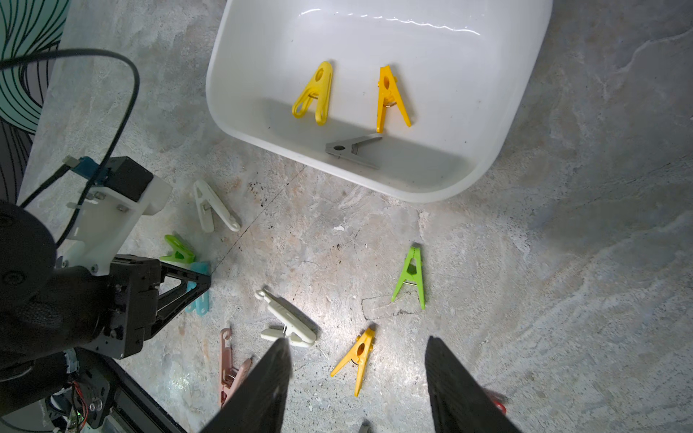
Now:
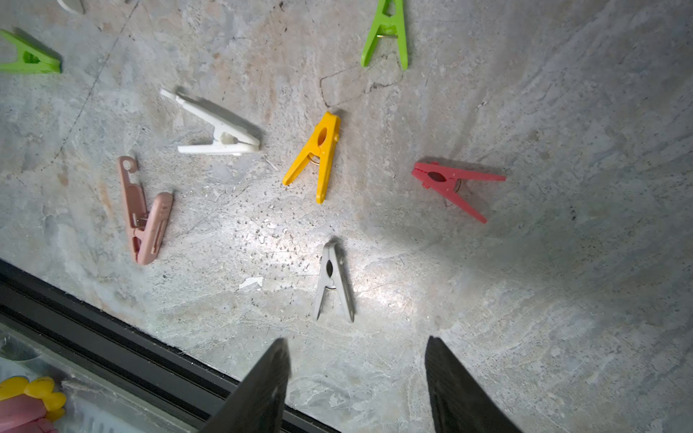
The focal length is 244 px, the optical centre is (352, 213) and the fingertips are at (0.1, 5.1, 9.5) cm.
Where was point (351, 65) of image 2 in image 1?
[384, 294]
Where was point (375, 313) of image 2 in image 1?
out of view
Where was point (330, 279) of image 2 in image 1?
out of view
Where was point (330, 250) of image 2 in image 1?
out of view
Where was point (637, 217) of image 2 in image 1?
out of view
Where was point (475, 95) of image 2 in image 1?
[478, 333]
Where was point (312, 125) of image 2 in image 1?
[353, 330]
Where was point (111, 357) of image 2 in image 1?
out of view
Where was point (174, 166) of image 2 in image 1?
[255, 338]
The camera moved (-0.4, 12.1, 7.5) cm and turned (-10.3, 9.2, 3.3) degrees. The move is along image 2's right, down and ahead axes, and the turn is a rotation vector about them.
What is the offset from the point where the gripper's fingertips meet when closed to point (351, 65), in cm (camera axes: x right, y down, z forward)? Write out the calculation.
In image 1: (384, 294)
Lens distortion: small, but non-square pixels can throw off triangulation
Estimated depth ≈ 16.4 cm
Right of the camera ≈ -0.1 cm
Down from the camera ≈ -9.3 cm
Offset = (right, down, depth) - fingertips = (-0.1, -9.3, 16.4) - (0.1, 5.1, 9.5) = (-0.2, -14.4, 6.9) cm
Between the fingers? no
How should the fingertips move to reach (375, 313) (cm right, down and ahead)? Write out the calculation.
In image 1: out of view, so can't triangulate
Estimated depth ≈ 18.4 cm
Right of the camera ≈ 1.8 cm
Down from the camera ≈ 7.0 cm
Offset = (right, down, depth) - fingertips = (1.8, 7.0, 18.4) - (0.1, 5.1, 9.5) = (1.7, 1.9, 8.9) cm
Between the fingers? no
